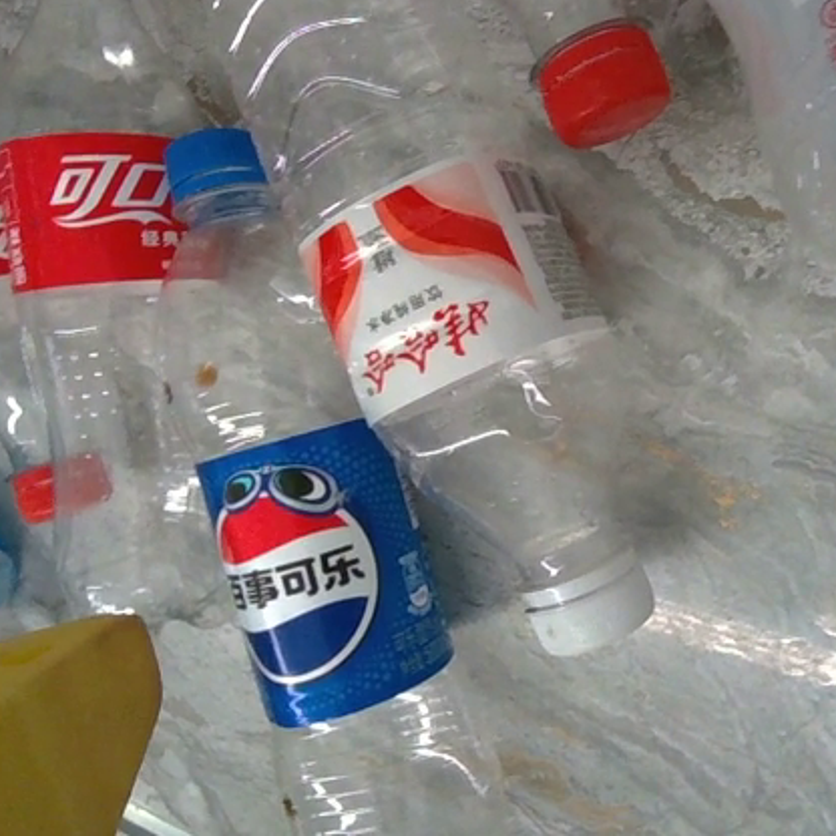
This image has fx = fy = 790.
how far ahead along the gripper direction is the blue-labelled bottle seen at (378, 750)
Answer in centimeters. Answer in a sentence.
Along the gripper's pointing direction, the blue-labelled bottle seen at (378, 750) lies ahead of the fingertips by 8.4 centimeters.
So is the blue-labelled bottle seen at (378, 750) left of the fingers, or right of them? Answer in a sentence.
To center on the blue-labelled bottle seen at (378, 750), the arm must translate left.
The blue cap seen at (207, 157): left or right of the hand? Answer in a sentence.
The blue cap seen at (207, 157) lies to the gripper's left.
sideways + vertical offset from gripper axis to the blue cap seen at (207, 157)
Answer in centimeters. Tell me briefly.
Move 9.7 centimeters to the left and 2.6 centimeters up.
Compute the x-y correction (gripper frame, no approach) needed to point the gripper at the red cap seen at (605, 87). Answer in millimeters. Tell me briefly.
It's 16 millimeters to the right and 51 millimeters up.
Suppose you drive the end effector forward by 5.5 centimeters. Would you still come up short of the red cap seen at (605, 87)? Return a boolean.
true
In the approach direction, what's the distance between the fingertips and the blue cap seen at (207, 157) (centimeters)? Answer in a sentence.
For the fingertips to be even with the blue cap seen at (207, 157), the arm must advance 16.5 centimeters.
